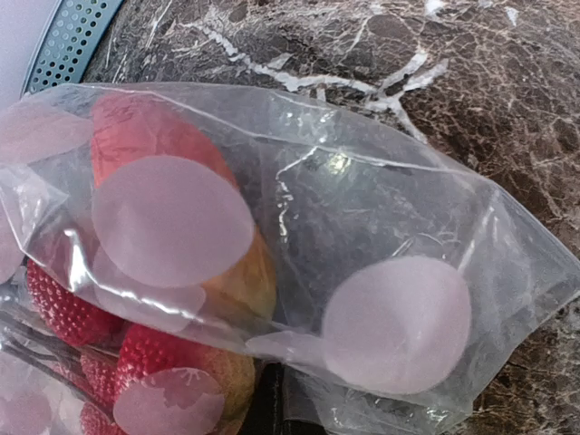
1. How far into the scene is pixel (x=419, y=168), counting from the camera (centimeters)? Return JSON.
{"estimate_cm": 8.7}
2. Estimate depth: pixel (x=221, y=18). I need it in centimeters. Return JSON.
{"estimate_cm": 16.6}
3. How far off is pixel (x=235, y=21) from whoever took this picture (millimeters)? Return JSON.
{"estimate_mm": 158}
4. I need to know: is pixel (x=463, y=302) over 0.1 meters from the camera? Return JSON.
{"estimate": false}
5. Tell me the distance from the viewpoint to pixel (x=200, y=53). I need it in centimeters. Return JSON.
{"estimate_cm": 17.3}
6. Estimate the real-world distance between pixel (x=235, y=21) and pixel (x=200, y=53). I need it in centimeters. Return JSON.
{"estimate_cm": 3.1}
